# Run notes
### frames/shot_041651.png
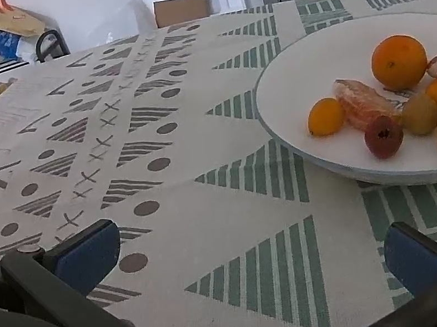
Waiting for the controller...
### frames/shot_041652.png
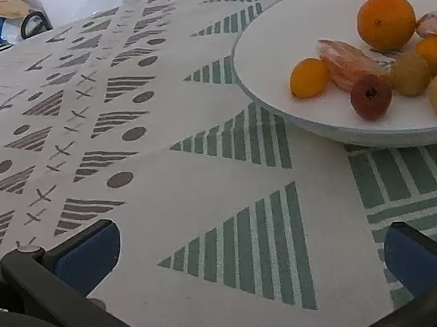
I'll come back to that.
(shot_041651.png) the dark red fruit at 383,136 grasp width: 2.5 cm.
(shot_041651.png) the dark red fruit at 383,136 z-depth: 24.2 cm.
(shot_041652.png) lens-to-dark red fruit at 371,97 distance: 22.2 cm.
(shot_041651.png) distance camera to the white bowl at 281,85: 30.1 cm.
